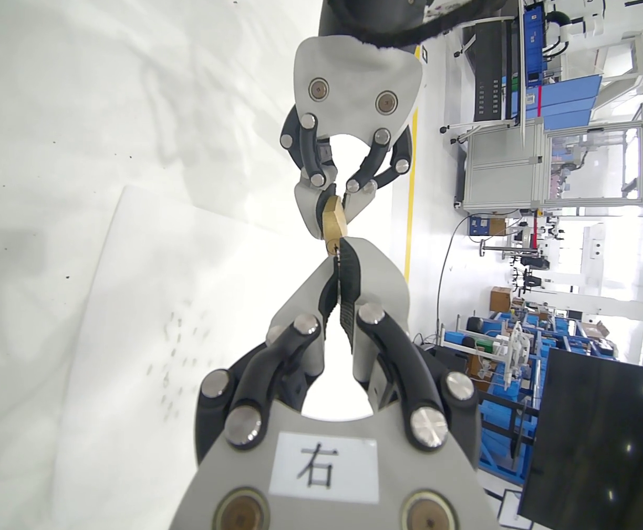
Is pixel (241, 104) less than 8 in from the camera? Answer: nope
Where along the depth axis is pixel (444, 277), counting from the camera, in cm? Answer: roughly 294.1 cm
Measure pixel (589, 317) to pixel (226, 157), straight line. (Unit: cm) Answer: roughly 749.0 cm
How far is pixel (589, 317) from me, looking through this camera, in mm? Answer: roughly 4804 mm
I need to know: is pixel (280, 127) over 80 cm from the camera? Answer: nope
